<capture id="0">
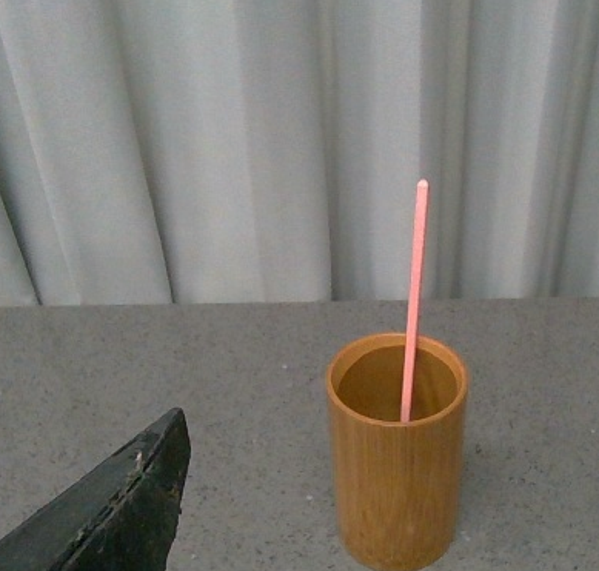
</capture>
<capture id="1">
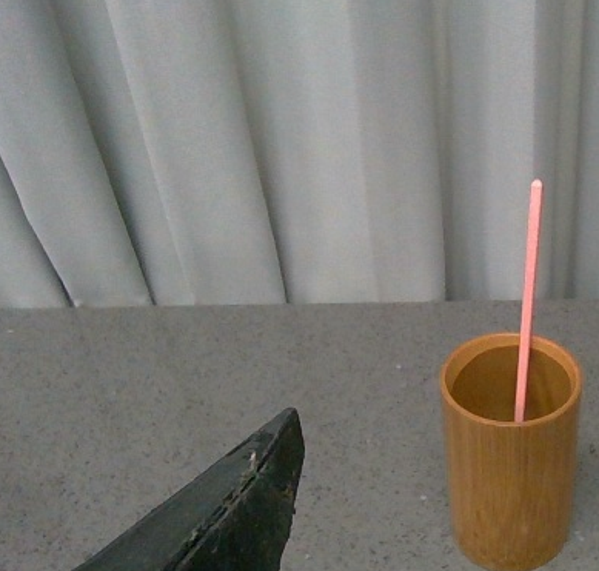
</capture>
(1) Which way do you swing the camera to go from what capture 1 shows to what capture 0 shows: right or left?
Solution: right
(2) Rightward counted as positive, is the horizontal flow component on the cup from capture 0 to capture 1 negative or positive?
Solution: positive
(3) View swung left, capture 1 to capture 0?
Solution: no
